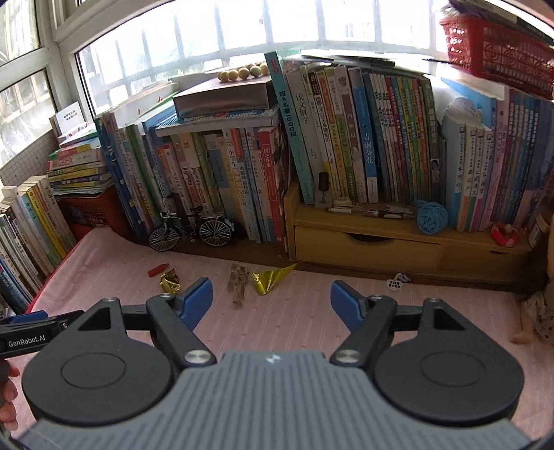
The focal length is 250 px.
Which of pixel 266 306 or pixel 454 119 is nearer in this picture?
pixel 454 119

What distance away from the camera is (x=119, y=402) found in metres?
0.037

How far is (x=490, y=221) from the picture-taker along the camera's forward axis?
31.7cm

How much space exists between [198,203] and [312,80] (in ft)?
1.007

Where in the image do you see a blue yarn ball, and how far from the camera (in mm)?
(431, 216), 311 mm

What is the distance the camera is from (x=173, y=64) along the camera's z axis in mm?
578

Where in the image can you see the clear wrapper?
(238, 281)

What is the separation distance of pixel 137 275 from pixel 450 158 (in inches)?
22.92

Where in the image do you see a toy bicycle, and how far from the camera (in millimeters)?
(190,230), 511 millimeters

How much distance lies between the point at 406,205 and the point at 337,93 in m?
0.214

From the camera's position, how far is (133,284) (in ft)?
1.445

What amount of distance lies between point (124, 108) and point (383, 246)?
50.7 centimetres

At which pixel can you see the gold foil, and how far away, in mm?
(272, 278), 414 mm

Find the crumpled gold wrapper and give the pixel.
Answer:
[169,282]

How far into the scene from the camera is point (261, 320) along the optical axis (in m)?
0.368

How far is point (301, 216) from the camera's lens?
406 mm

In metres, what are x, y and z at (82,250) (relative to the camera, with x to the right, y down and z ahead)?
(-0.430, 0.068, 0.464)

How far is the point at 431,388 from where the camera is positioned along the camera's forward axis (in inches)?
1.59

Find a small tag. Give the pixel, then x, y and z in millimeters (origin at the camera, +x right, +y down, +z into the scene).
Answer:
(394, 284), at (199, 104, 382)

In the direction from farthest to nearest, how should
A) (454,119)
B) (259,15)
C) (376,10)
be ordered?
(259,15) → (376,10) → (454,119)

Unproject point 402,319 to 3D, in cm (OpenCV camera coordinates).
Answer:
(4.8, 3.7, 8.3)

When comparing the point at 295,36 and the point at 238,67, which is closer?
the point at 238,67

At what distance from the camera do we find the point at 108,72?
2.037ft
